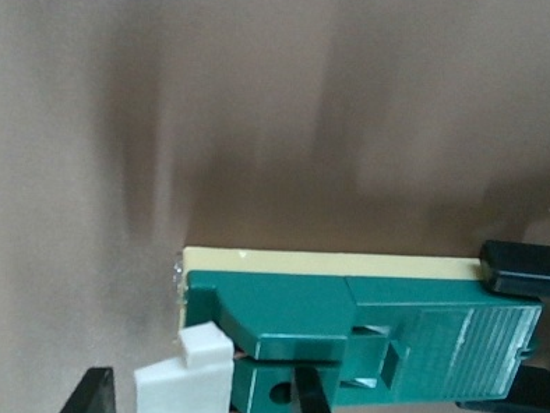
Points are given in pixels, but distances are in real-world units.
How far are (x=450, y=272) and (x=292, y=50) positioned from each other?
0.299ft

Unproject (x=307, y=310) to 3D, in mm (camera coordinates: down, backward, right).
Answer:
(30, -158, 9)

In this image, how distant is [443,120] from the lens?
178 millimetres

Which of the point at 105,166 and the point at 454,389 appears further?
the point at 454,389

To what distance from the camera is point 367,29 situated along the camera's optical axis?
16.2 cm

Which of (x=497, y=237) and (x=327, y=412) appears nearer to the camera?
(x=327, y=412)

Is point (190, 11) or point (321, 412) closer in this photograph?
point (321, 412)

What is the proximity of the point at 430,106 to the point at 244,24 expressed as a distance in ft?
0.213

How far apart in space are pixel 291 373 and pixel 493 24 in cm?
12.0

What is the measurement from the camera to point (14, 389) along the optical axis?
0.195 metres

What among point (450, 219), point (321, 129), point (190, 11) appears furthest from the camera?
point (450, 219)

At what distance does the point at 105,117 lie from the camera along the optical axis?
0.159 m

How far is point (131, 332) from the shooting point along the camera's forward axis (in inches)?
7.57

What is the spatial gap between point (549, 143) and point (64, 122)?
6.24 inches

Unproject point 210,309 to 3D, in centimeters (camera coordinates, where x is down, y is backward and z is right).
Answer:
(3.1, -16.2, -2.0)

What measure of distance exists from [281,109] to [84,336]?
0.349 ft

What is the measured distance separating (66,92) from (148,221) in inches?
1.89

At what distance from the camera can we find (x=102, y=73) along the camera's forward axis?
15.4cm

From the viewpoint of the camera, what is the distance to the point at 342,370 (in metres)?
0.173

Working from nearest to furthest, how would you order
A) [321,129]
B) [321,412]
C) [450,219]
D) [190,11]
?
[321,412] → [190,11] → [321,129] → [450,219]

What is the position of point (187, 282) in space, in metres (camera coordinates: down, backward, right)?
(0.023, -0.162, -0.027)

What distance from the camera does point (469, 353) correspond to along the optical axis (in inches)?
7.23

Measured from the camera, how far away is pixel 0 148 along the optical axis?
0.517ft
